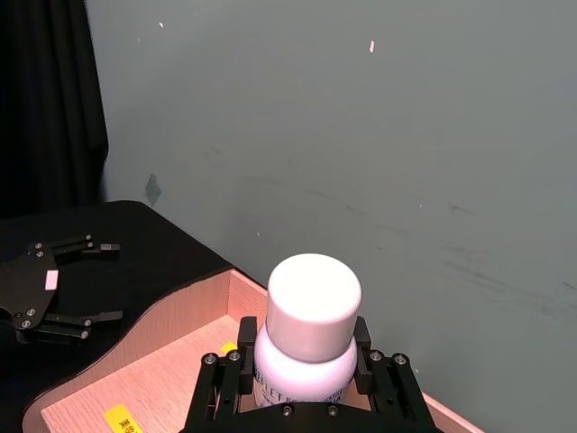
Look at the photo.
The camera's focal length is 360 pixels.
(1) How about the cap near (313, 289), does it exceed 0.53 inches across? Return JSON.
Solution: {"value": true}
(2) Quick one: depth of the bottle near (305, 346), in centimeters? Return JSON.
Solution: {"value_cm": 12.0}
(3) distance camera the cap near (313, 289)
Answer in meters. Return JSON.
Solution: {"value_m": 0.125}
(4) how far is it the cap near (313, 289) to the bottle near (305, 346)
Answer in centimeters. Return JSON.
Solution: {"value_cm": 2.0}
